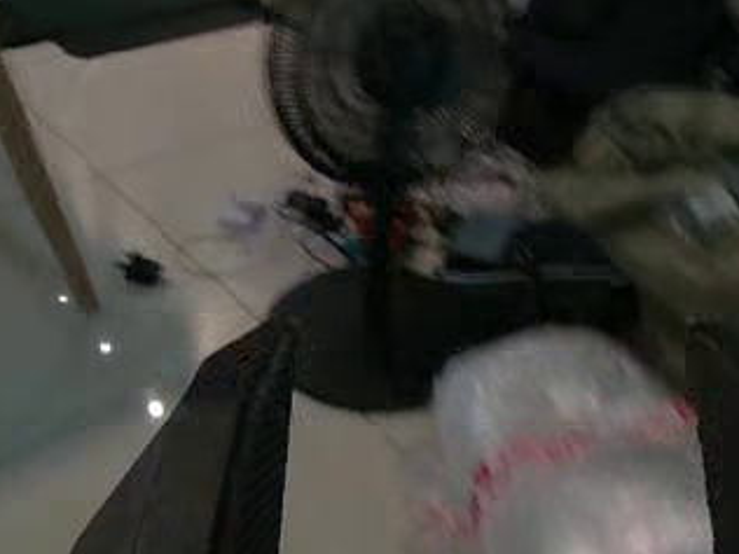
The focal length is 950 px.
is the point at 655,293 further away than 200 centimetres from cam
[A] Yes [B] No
B
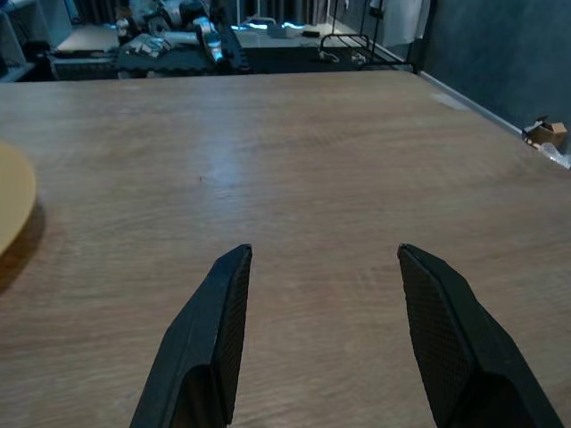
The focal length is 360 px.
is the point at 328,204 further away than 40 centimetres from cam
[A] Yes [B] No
B
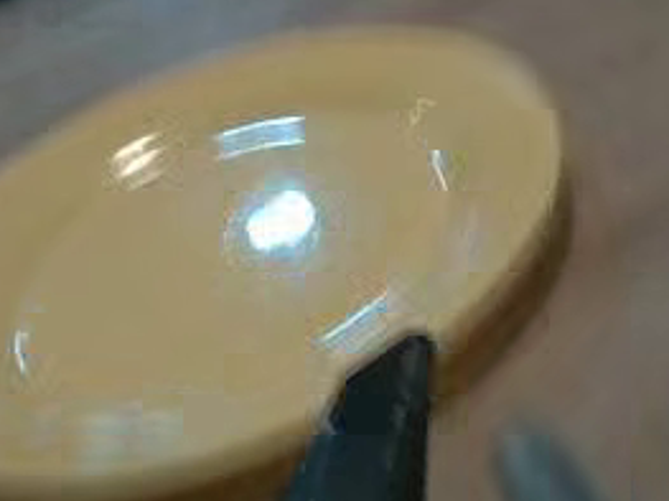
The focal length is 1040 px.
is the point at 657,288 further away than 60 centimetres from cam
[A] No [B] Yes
A
